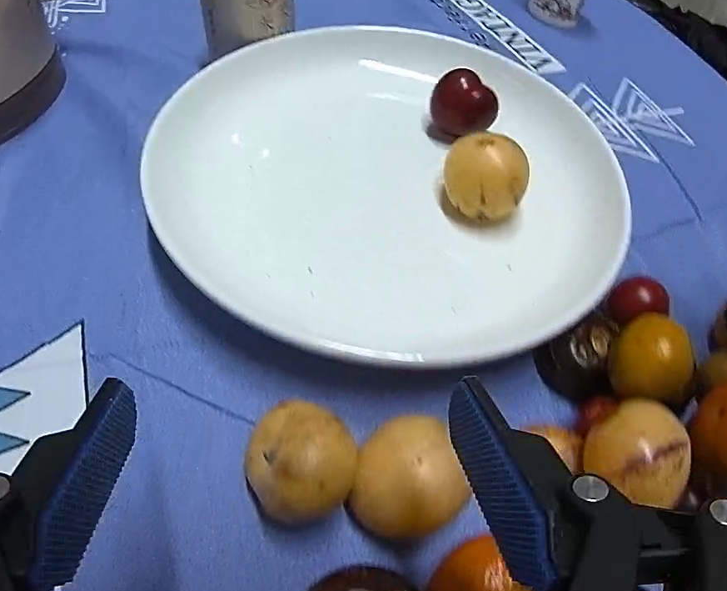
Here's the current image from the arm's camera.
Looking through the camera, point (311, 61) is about 0.317 meters away.
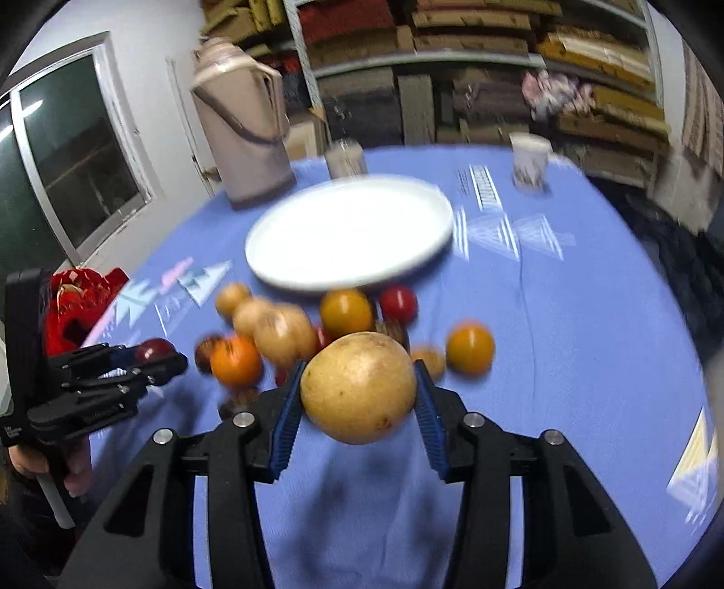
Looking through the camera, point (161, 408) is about 0.213 meters away.
